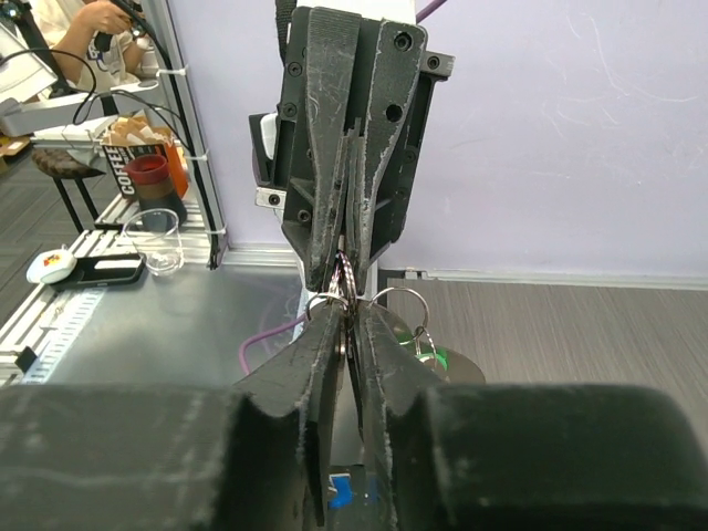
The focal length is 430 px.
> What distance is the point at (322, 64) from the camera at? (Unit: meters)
0.175m or so.
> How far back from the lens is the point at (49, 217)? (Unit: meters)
Depth: 2.257m.
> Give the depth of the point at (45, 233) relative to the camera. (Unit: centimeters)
It's 214.8cm away.
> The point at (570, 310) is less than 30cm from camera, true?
no
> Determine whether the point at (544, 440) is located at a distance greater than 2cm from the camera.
yes
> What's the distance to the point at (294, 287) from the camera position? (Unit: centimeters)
It's 74.2cm away.
